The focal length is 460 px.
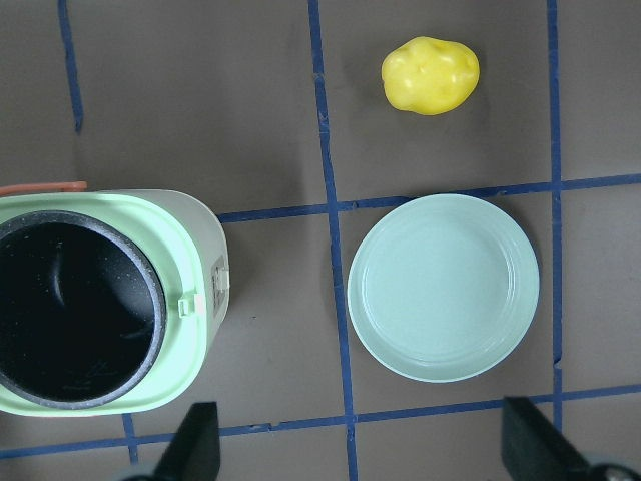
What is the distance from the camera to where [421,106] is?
1.437 ft

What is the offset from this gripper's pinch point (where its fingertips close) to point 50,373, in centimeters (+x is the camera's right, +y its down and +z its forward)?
(-21.7, 4.1, 18.5)

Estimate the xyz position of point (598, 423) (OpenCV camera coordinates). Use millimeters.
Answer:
(315, 215, 533)

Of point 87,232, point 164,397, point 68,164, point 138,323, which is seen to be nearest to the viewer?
point 164,397

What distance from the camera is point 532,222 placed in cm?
49.3

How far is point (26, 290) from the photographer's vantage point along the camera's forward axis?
0.371m

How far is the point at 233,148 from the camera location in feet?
1.549

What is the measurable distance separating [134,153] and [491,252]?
0.382 metres

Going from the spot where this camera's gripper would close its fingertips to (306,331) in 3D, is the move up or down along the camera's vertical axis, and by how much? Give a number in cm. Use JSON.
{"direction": "down", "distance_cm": 4.2}

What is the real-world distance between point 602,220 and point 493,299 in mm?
144

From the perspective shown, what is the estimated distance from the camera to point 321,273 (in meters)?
0.495

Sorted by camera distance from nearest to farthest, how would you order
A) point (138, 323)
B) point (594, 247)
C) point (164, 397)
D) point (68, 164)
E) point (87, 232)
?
point (164, 397) → point (87, 232) → point (138, 323) → point (68, 164) → point (594, 247)

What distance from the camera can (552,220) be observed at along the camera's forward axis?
0.493 m

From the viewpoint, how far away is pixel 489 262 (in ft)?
1.606

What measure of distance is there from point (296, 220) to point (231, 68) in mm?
165

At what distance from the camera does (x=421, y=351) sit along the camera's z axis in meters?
0.502

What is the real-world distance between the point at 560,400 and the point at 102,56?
61.3cm

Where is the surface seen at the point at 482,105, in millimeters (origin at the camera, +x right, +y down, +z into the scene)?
(159, -134, 472)

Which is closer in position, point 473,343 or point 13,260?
point 13,260

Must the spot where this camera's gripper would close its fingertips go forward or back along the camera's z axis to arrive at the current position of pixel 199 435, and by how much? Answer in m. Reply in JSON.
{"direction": "back", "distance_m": 0.035}

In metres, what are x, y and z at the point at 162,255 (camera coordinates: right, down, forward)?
(-0.109, 0.012, 0.308)

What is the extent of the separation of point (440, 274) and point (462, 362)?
0.101 meters

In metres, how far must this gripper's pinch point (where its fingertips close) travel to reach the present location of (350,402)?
0.382

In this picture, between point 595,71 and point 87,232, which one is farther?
point 595,71

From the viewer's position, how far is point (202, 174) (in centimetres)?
47.5

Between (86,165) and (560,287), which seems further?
(560,287)

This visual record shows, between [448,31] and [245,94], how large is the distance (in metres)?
0.211
